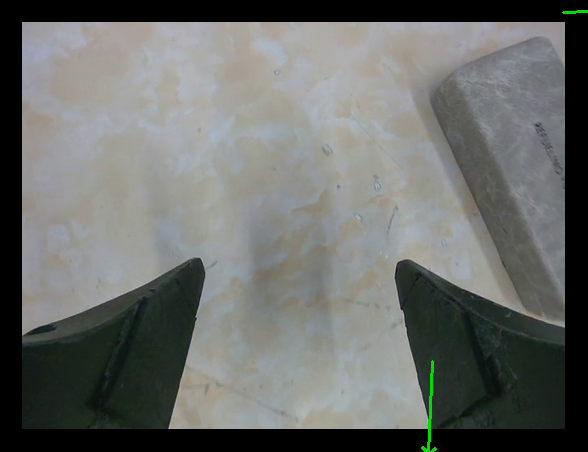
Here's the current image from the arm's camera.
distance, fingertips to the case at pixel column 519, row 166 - 137 mm.
